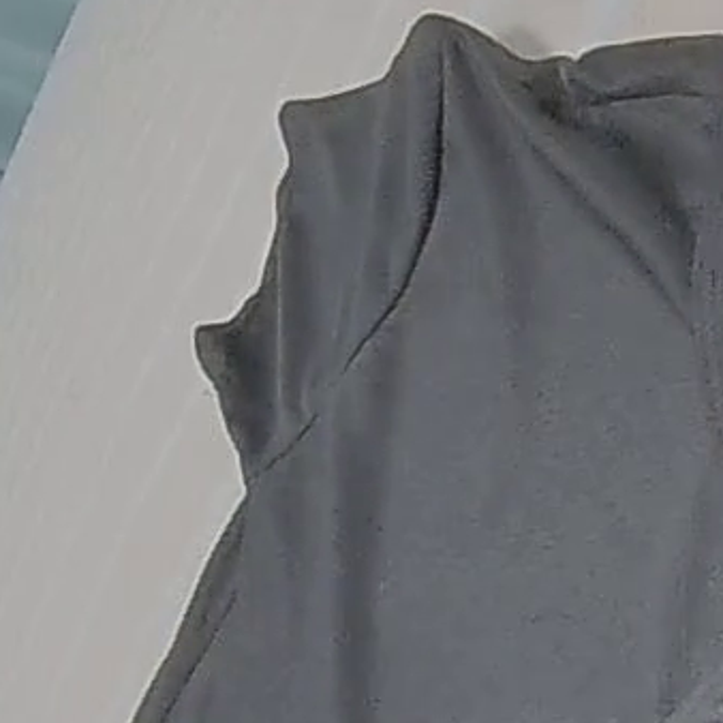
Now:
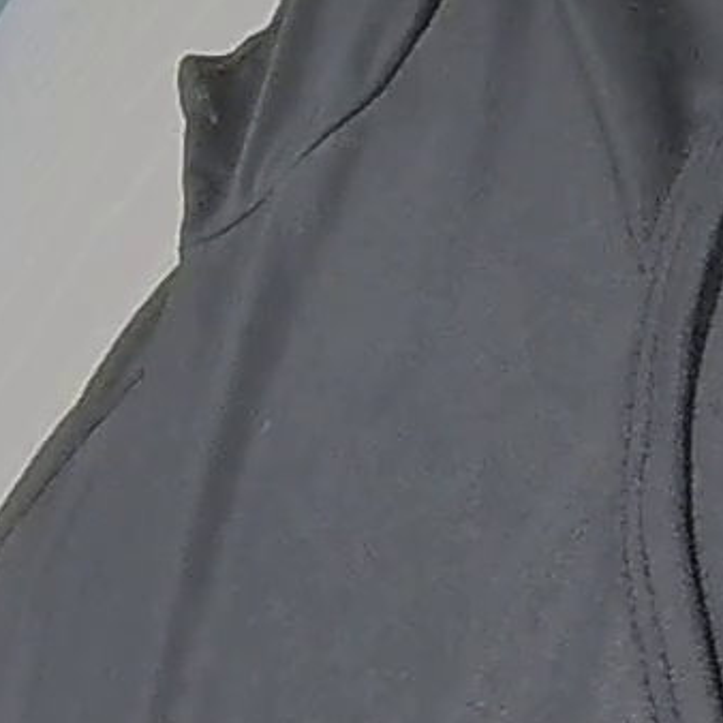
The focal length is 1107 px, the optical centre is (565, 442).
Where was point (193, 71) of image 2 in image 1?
[207, 340]
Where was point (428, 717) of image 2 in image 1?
[628, 715]
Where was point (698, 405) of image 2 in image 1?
out of view
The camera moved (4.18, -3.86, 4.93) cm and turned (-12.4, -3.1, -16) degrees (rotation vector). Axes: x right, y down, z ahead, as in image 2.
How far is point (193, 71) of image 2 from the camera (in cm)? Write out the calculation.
In image 1: (207, 340)
Lens distortion: too large to triangulate
Depth ≈ 38.7 cm
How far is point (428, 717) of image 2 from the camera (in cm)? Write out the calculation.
In image 1: (628, 715)
Lens distortion: small
Without the rotation = (628, 715) rotated by (12.4, 3.1, 16) degrees = (642, 488)
Parallax in y = 488 - 717 = -229 px
Pixels from centre = 488 - 442 = 46 px
Depth = (focal length · move down - pixels from centre · move ahead) / parallax = (1107 · (-3.86) - 46 · 4.93) / (-229) = (-4273.02 - 226.78) / (-229) = -4499.8 / (-229) = 19.6 cm
